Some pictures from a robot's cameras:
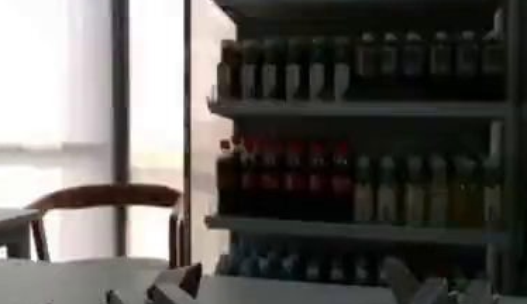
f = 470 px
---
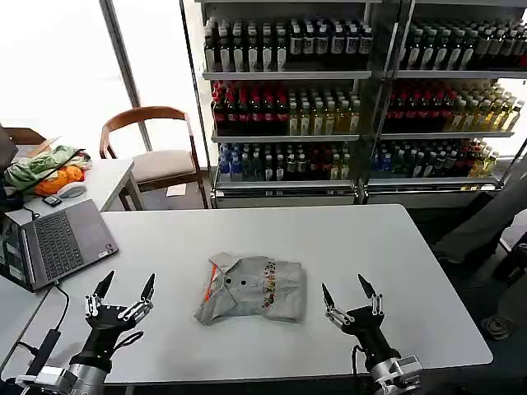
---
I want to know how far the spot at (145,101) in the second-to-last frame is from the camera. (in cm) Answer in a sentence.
From the lens, the spot at (145,101) in the second-to-last frame is about 219 cm away.
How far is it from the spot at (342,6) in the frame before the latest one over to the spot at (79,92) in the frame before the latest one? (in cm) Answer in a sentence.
Between the spot at (342,6) in the frame before the latest one and the spot at (79,92) in the frame before the latest one, the distance is 141 cm.
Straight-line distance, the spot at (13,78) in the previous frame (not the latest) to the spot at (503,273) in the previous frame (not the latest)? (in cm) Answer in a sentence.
The distance from the spot at (13,78) in the previous frame (not the latest) to the spot at (503,273) in the previous frame (not the latest) is 232 cm.
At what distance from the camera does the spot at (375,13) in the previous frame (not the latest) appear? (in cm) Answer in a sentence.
The z-distance from the camera to the spot at (375,13) in the previous frame (not the latest) is 149 cm.
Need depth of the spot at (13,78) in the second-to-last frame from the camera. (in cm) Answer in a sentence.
The spot at (13,78) in the second-to-last frame lies at roughly 238 cm from the camera.
